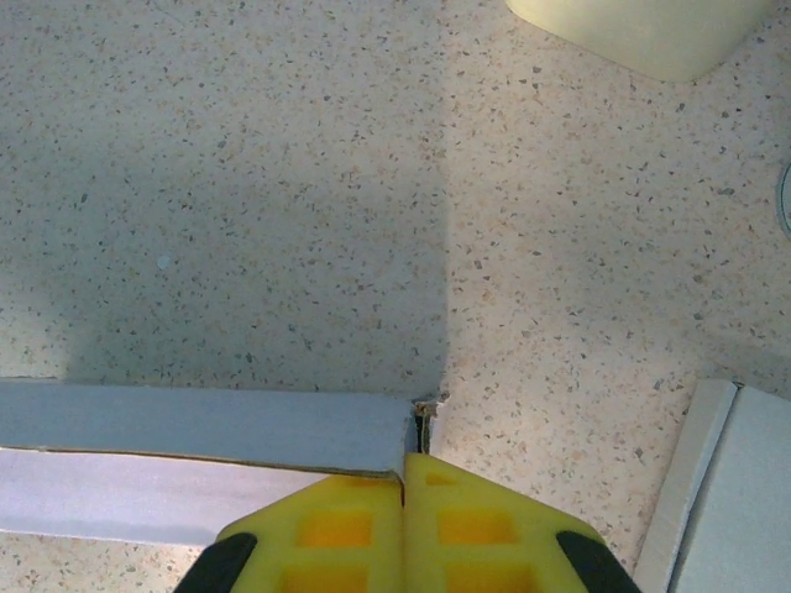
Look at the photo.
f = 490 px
How far apart sideways are the gripper tips and the box at pixel (127, 463), and in what direction? (in centimetres) Left: 5.9 cm
What is the distance between the camera and the box at pixel (127, 463)? (in centimetres) 10.2 cm
